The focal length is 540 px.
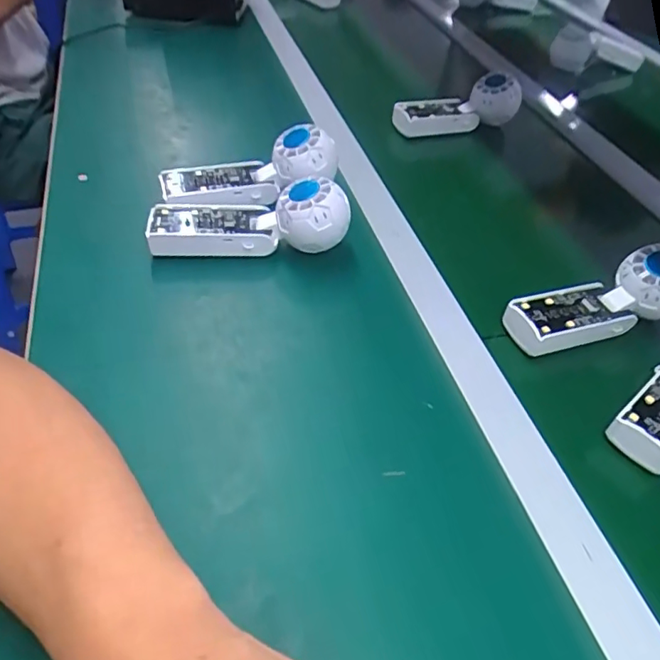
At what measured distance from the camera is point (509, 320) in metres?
0.442

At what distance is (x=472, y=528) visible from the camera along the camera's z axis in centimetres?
33.0

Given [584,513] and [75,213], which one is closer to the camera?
[584,513]

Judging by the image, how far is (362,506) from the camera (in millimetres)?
328

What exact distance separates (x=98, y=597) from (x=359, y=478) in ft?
0.548

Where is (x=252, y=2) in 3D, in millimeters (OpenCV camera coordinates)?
(-146, -615, 1008)

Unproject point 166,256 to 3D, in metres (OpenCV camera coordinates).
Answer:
(-0.140, -0.063, 0.461)

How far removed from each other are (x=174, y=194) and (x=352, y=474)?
304mm

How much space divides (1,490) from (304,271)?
0.933 ft

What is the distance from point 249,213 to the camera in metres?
0.481

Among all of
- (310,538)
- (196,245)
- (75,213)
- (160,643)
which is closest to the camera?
(160,643)

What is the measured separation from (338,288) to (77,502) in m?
0.268

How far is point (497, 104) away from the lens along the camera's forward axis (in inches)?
27.15

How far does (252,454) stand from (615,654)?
234mm

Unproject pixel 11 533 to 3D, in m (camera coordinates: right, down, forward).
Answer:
(-0.141, 0.090, 0.237)

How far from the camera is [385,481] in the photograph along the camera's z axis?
339 millimetres

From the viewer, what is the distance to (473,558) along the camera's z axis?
32.1 centimetres

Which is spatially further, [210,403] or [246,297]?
[246,297]

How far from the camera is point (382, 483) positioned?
339mm

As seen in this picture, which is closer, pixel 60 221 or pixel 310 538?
pixel 310 538

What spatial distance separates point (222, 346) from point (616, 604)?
30.3 cm

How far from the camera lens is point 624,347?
1.526 feet

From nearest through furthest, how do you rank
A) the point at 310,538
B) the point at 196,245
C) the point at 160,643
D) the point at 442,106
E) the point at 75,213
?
1. the point at 160,643
2. the point at 310,538
3. the point at 196,245
4. the point at 442,106
5. the point at 75,213
